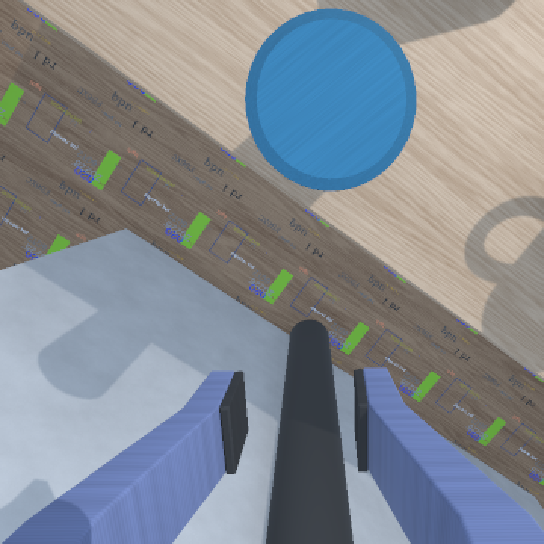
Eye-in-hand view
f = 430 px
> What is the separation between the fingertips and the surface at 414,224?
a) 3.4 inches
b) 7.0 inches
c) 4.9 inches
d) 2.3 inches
b
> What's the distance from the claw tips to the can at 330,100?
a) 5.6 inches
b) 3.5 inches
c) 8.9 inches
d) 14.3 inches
b
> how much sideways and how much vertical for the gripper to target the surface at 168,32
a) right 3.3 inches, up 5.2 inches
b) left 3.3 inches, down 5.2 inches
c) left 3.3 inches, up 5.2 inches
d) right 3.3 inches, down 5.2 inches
c
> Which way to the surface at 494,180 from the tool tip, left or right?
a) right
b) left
a
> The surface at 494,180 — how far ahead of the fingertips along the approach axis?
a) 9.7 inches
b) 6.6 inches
b
